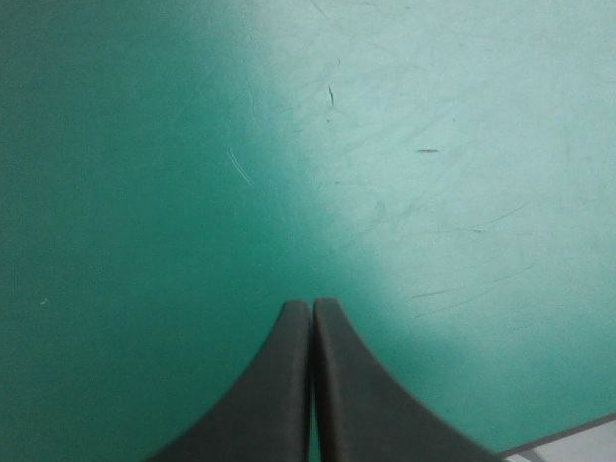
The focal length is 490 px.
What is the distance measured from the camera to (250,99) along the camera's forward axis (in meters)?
0.225

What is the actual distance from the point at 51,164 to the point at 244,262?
103 millimetres

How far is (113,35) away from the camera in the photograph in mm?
234

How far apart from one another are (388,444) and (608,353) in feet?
0.595

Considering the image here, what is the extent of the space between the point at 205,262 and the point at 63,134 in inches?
3.64

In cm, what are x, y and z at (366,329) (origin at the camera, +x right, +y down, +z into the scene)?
(2.5, 4.2, 21.3)

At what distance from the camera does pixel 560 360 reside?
8.09 inches

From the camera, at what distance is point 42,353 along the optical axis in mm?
223

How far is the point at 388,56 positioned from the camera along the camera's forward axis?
0.222 m

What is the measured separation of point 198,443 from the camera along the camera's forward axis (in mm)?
65

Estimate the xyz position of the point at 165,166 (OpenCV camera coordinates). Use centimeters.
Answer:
(-6.6, -3.0, 22.6)

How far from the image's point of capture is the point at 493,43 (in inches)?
8.59

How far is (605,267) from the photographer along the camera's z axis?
0.207 metres

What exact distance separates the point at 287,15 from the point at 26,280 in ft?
0.566

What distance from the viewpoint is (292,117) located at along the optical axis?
22.3 centimetres

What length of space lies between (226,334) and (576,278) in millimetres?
150

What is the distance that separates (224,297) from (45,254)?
8.6 cm

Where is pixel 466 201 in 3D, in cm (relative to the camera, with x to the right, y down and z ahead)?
(6.9, -1.3, 21.4)
